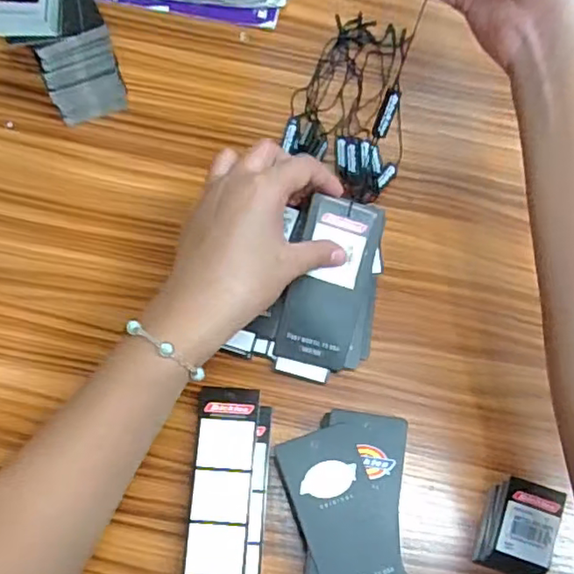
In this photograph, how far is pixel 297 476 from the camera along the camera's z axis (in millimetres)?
350

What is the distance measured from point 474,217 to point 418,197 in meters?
0.04

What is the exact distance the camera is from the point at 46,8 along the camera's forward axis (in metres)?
0.43

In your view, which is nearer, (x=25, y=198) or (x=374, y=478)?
(x=374, y=478)

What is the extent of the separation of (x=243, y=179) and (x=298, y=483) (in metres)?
0.18

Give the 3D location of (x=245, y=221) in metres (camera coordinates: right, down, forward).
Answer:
(-0.022, -0.032, 0.341)

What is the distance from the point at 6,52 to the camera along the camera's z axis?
20.66 inches

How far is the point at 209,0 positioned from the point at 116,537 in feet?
1.36

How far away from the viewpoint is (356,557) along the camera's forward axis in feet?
1.08

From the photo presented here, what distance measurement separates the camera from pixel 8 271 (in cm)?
43.9

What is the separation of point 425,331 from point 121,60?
0.31 m

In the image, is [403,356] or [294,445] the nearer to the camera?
[294,445]

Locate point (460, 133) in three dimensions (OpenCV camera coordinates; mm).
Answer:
(133, -109, 479)

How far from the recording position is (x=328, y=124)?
484mm

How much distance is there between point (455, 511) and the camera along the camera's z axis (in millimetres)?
368

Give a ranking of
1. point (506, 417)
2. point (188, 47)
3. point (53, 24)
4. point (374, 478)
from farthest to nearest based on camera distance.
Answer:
point (188, 47) → point (53, 24) → point (506, 417) → point (374, 478)

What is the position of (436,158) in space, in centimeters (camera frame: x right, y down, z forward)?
(11.4, -9.1, 47.5)

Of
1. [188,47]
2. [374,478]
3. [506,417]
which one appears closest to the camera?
[374,478]

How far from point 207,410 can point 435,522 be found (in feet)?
0.55

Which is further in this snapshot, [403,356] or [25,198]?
[25,198]

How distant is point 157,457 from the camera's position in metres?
0.37

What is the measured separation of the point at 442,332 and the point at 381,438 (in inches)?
3.92

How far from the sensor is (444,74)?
1.646 ft
